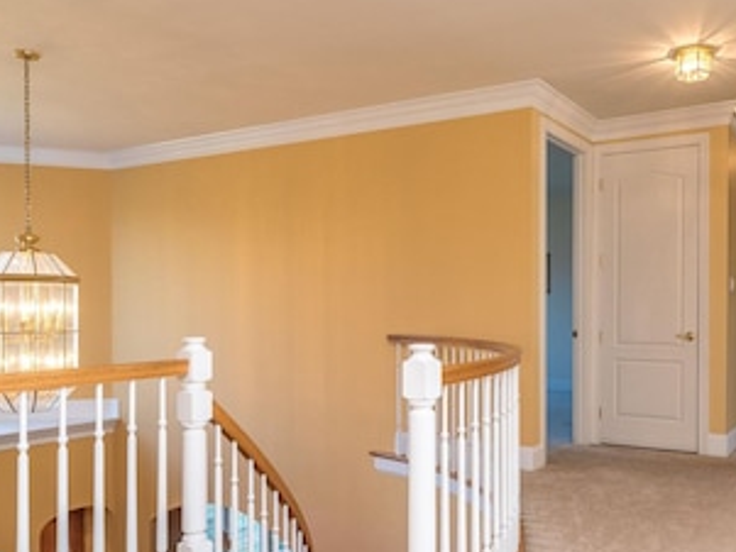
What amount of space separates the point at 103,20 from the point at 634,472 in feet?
12.9

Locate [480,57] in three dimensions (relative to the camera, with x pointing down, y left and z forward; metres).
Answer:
(-1.26, -0.67, 3.96)

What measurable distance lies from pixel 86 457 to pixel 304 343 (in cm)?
249

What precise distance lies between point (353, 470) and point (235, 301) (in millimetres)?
1882

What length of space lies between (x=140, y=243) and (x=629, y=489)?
5.10 metres

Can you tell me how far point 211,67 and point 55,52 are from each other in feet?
2.70

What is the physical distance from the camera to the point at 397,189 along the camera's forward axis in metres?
5.13

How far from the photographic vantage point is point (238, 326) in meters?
6.23

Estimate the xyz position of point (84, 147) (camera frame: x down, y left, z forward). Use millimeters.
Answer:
(-1153, 2485, 7045)

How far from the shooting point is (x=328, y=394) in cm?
549

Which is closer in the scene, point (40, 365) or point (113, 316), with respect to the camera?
point (40, 365)

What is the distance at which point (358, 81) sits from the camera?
4599mm

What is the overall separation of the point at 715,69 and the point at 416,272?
2391 mm

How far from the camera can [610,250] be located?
5.02 meters

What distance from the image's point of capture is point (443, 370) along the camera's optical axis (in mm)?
2293

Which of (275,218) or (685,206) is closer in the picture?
(685,206)

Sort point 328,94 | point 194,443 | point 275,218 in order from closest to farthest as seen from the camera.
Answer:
point 194,443, point 328,94, point 275,218

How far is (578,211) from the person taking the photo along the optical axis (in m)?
5.10

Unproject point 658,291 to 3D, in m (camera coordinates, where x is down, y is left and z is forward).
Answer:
(0.11, -2.16, 4.78)

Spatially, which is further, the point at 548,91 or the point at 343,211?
the point at 343,211

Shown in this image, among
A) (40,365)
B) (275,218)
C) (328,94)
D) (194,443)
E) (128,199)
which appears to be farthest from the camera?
(128,199)

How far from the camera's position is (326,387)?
5.52 metres

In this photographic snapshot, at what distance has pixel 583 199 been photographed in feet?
16.7
